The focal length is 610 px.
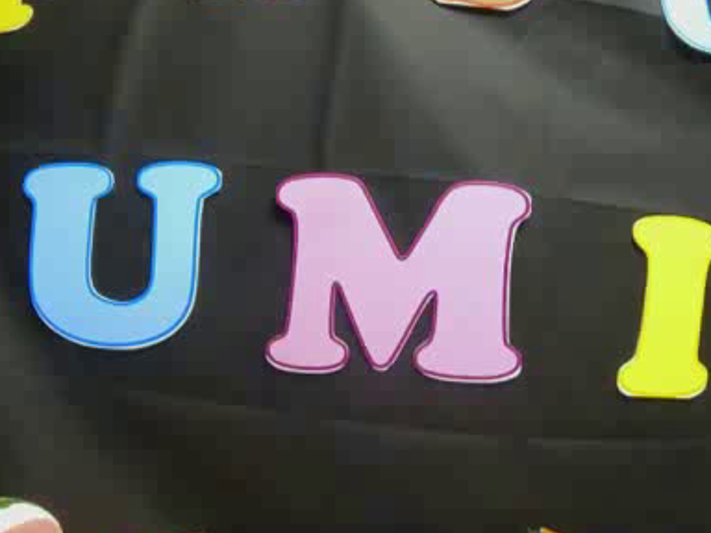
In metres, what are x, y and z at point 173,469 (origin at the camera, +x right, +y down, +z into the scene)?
(-0.286, 0.356, 0.865)

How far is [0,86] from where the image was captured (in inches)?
36.92

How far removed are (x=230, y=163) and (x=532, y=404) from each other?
616 millimetres

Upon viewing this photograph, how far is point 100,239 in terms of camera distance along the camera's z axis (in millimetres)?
905

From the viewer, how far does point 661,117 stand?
89.1 centimetres

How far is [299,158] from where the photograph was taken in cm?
90.1

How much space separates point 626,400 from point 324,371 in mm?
466

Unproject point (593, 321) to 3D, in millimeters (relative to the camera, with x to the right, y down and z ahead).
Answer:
(357, 92, 862)

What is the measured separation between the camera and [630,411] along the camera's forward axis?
2.776 ft

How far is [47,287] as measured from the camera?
902mm

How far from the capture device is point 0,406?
34.69 inches

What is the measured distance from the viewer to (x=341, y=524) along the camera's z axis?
84.2 cm

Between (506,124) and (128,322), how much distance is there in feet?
2.224

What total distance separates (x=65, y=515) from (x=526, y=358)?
0.810m

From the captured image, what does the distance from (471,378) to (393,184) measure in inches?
13.64

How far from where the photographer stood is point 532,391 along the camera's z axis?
854mm

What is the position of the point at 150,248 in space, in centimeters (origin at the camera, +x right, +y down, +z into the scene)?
(-31.5, -3.3, 90.0)

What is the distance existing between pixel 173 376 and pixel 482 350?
465mm
